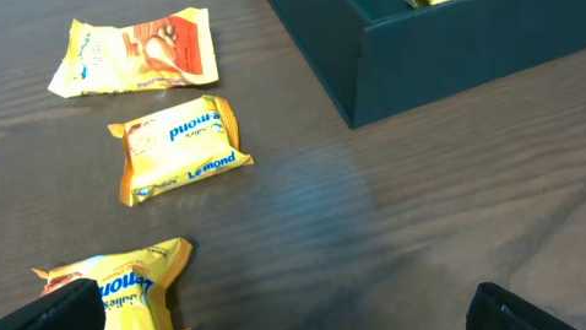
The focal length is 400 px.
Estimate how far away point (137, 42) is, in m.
0.28
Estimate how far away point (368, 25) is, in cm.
19.7
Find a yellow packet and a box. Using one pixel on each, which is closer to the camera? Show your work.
Yellow packet: at (152, 55), depth: about 28.0 cm
Box: at (395, 55), depth: about 21.9 cm
Compare the depths: 21.9 < 28.0
Closer to the camera: box
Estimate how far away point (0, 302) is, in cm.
21.1
